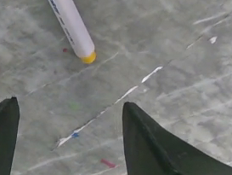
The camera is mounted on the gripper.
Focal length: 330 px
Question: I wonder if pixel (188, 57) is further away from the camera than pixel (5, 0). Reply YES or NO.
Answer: YES

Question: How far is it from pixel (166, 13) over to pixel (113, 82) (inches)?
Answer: Approx. 2.4 inches

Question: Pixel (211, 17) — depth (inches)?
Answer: Approx. 9.3 inches

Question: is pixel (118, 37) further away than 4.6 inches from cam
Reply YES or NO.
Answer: YES

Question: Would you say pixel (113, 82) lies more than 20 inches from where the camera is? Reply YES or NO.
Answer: NO

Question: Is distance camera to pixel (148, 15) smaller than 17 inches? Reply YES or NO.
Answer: YES

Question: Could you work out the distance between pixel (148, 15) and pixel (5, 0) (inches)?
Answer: Approx. 3.6 inches

